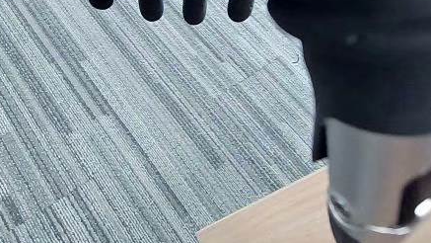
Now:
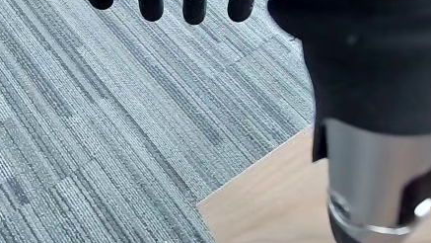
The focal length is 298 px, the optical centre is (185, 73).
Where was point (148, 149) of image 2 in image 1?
[148, 170]
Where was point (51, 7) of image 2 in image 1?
[57, 19]
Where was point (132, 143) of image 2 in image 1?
[132, 163]
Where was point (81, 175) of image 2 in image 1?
[78, 195]
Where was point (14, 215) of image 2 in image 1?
[7, 236]
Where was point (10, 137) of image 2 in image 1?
[7, 153]
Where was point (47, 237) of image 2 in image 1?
out of view
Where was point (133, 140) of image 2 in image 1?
[133, 160]
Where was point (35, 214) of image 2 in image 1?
[28, 236]
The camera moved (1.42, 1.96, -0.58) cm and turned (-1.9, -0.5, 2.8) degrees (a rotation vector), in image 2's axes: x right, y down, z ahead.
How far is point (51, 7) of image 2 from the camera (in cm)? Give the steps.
Same point in image 1: (57, 19)
Lens distortion: small
With the camera's turn undone = (57, 19) rotated by (1.9, 0.5, -2.8) degrees = (57, 15)
Parallax in y = 15 − 7 = 8 px, too small to triangulate
Depth by eye ≈ 69.4 cm
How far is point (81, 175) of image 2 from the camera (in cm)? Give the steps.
Same point in image 1: (78, 195)
Lens distortion: small
With the camera's turn undone = (78, 195) rotated by (1.9, 0.5, -2.8) degrees = (88, 188)
Parallax in y = 188 − 175 = 13 px
Pixels from centre = 188 − 73 = 115 px
Depth = (focal length × move down − pixels from centre × move ahead) / parallax = (298 × 1.96 − 115 × (-0.58)) / 13 = (584.08 − (-66.7)) / 13 = 650.78 / 13 = 50.1 cm
